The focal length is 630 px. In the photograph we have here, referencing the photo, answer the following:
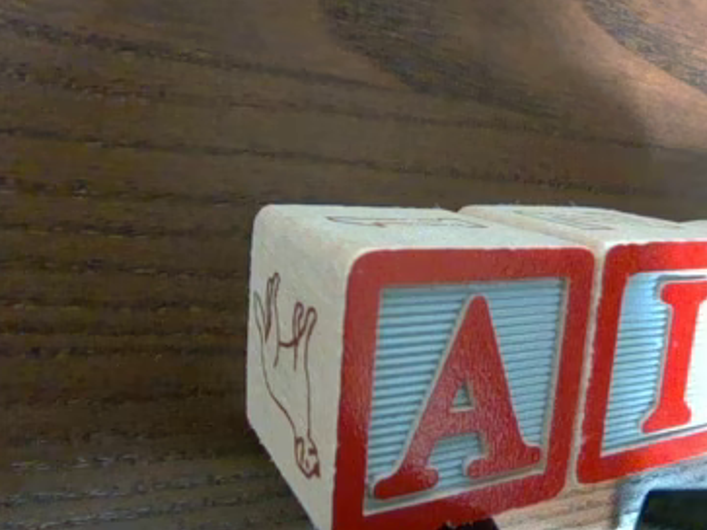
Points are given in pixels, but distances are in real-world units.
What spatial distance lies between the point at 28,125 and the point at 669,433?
0.083 meters

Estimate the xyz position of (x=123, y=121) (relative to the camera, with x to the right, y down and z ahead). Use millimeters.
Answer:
(-26, -16, 73)

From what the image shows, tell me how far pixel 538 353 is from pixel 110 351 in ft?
0.163

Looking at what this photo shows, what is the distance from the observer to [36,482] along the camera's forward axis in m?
0.078

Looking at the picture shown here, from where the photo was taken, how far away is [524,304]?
6.3cm

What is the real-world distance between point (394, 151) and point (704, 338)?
0.155 feet

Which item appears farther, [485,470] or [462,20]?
[462,20]

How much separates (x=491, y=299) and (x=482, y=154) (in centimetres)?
3.8

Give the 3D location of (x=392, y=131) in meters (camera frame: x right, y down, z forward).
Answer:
(0.006, -0.018, 0.087)

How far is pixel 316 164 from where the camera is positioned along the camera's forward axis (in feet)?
0.273

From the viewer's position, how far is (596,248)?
0.066 m

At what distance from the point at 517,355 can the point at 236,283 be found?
3.7 cm

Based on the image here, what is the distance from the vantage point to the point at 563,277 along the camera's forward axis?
0.064 meters

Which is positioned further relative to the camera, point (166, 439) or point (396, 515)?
point (166, 439)

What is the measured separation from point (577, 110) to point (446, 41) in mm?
27

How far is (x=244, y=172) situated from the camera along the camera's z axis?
80 mm

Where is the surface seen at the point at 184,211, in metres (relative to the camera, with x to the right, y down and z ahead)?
(-0.020, -0.006, 0.078)

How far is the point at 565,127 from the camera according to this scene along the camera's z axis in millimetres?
99

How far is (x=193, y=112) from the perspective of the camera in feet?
0.248

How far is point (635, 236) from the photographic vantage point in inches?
2.80

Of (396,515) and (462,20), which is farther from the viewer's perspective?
(462,20)
